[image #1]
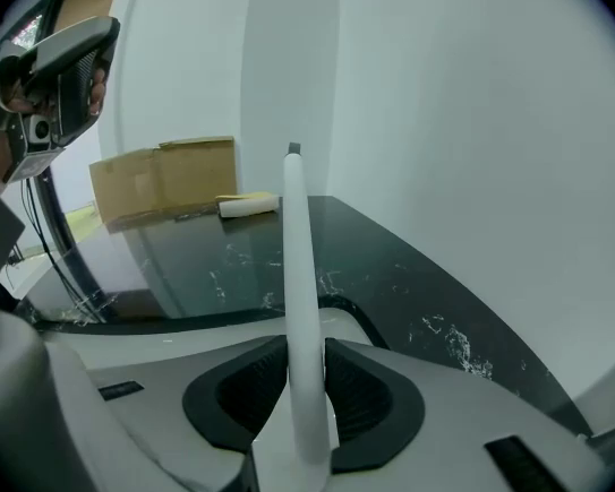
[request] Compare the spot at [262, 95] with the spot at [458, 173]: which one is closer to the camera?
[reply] spot at [458, 173]
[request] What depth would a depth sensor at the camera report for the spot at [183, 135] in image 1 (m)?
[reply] 0.623
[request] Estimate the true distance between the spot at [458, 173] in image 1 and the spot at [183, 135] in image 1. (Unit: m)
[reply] 0.997
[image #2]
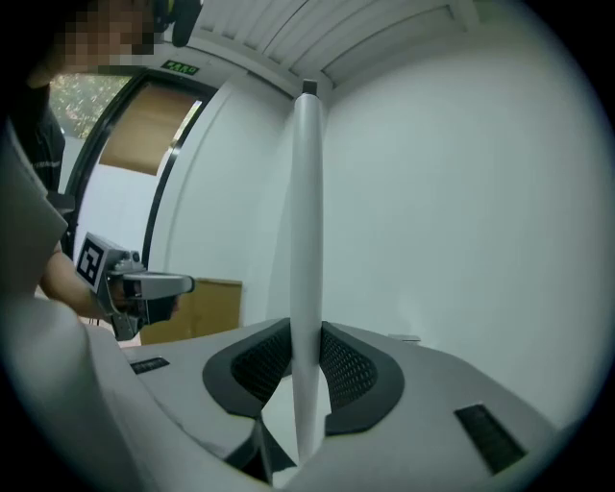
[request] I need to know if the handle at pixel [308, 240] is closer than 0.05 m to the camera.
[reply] no
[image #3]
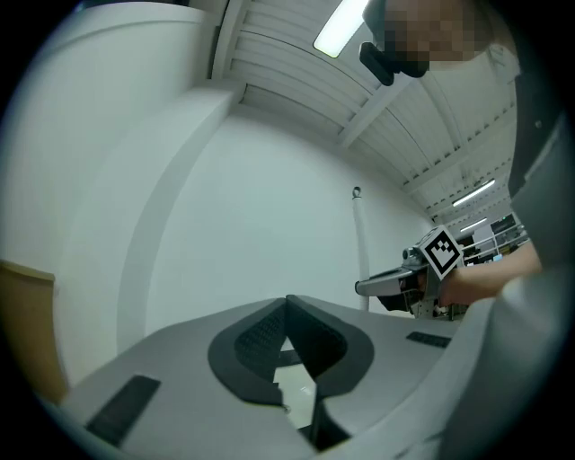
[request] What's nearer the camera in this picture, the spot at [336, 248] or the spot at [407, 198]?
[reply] spot at [336, 248]
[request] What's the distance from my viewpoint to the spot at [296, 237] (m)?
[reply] 0.822
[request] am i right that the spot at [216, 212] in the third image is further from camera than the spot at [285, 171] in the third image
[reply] no
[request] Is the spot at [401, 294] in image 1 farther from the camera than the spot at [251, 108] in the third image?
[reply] no
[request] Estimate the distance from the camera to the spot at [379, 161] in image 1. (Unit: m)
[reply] 0.297
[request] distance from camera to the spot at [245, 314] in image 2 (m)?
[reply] 0.894
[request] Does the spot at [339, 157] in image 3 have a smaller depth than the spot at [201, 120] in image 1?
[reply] no
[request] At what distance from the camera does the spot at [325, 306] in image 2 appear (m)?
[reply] 0.695
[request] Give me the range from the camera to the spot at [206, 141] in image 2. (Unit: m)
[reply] 0.851
